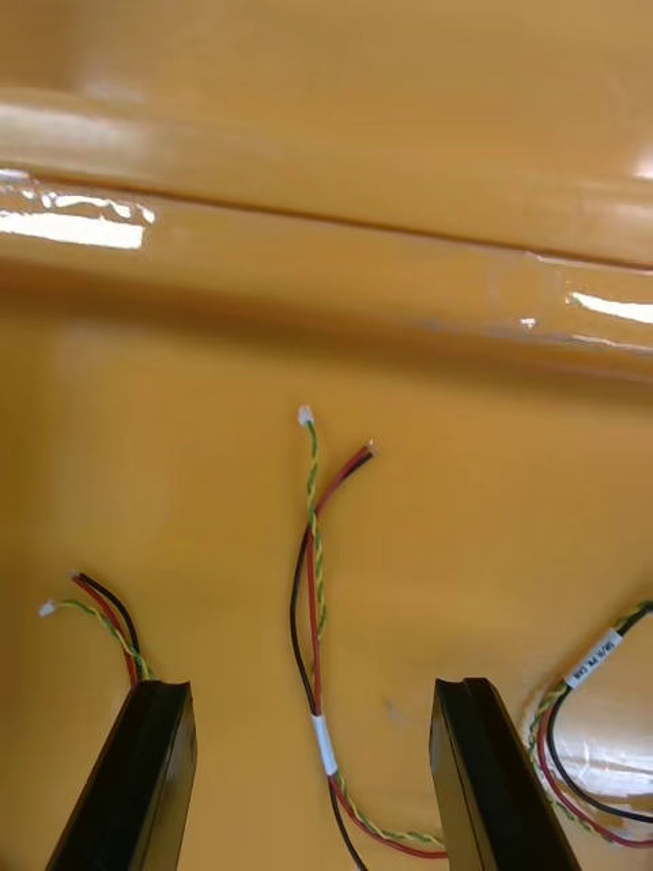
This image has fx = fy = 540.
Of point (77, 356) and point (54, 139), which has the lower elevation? point (77, 356)
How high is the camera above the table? around 0.170 m
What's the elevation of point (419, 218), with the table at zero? around 0.063 m
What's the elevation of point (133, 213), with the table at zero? around 0.063 m
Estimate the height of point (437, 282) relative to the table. around 0.064 m
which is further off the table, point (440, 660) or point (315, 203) point (315, 203)
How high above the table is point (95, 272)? around 0.062 m
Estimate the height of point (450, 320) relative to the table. around 0.063 m
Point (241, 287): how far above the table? around 0.062 m
